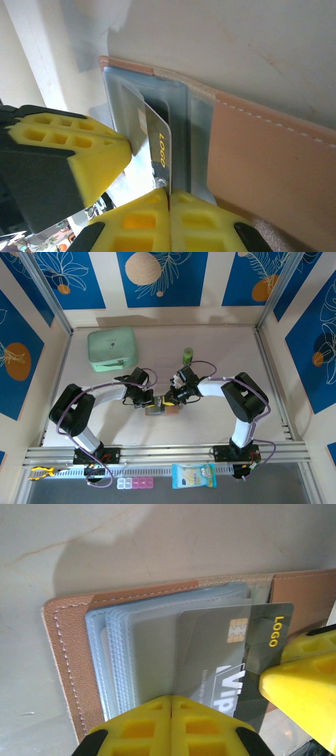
Report the horizontal and vertical correction that brings the gripper in line with the dark grey plastic credit card at (220, 656).
=> 2.2 cm to the right, then 2.1 cm up
How much reach is still needed along the approach axis to get level with the dark grey plastic credit card at (220, 656)?
=> 0.9 cm
Distance of the tan leather card holder at (63, 661) from the gripper fingertips?
=> 5.0 cm
